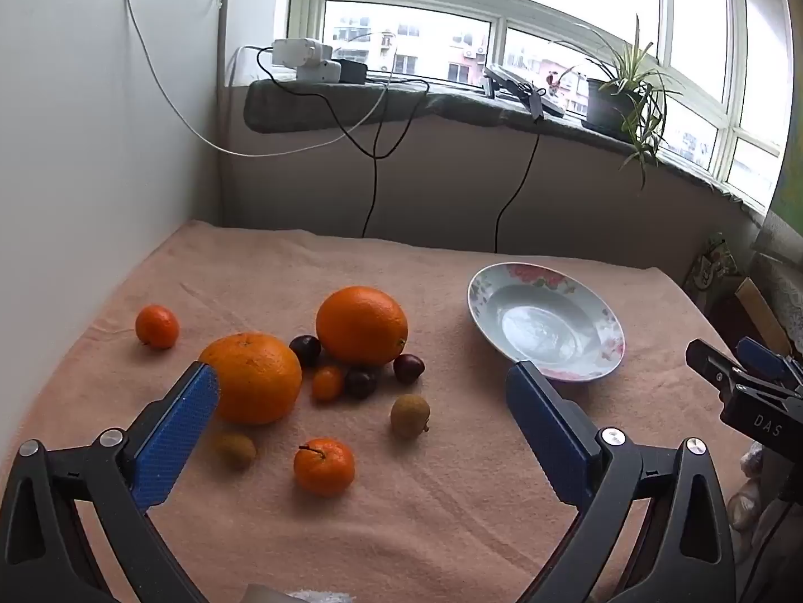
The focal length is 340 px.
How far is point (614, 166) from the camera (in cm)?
51.3
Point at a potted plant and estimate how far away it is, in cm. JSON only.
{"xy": [621, 100], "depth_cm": 46.0}
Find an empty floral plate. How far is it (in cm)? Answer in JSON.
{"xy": [486, 296], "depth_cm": 33.4}
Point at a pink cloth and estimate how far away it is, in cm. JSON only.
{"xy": [425, 508], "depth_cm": 17.0}
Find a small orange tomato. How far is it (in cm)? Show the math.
Location: (327, 382)
Edge pixels: (327, 366), (327, 403)
Size in pixels = 403 - 366 = 37 px
Physical size ≈ 2.7 cm
Depth = focal length · physical size / size in pixels = 340 · 2.7 / 37 = 24.8 cm
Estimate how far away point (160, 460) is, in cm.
6.6
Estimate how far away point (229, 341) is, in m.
0.215
